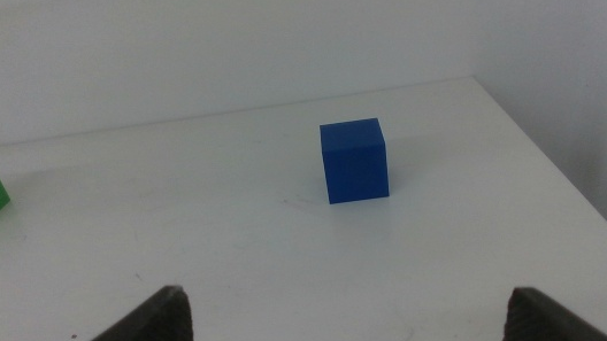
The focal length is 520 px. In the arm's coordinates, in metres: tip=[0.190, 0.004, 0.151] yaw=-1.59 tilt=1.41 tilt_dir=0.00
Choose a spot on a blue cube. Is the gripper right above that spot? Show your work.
Blue cube: at (354, 159)
Spot straight below the gripper: below the image
Gap right in the image ~ 0.008 m
Gap up in the image ~ 0.279 m
Image right, in the arm's axes = (cos(yaw), sin(yaw)) = (cos(-1.59), sin(-1.59)) = (-0.019, -1.000)
Image up, in the arm's axes = (-sin(yaw), cos(yaw)) = (1.000, -0.019)
Move = gap right * image right + gap up * image up = 0.008 * (-0.019, -1.000) + 0.279 * (1.000, -0.019) = (0.279, -0.013) m
Target = tip + move = (0.190, 0.004) + (0.279, -0.013) = (0.469, -0.009) m
Distance to move = sqrt(0.279**2 + (-0.013)**2) = 0.279 m
Lined up (within 0.02 m)? 0.279 >= 0.02, so no
